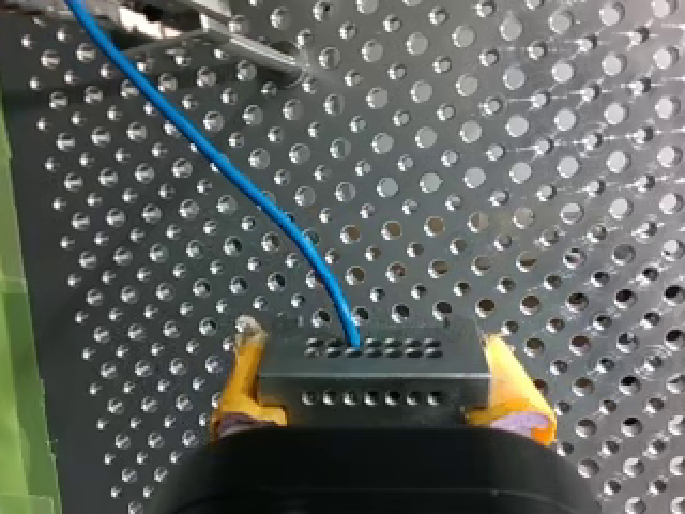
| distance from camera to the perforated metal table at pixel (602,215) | 27.8 centimetres |
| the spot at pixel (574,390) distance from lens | 29.3 centimetres |
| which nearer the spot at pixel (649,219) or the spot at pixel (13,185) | The spot at pixel (649,219) |
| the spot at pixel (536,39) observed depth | 27.2 centimetres |
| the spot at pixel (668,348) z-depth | 28.1 centimetres |
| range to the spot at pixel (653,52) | 26.3 centimetres |
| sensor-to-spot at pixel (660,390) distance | 28.4 centimetres |
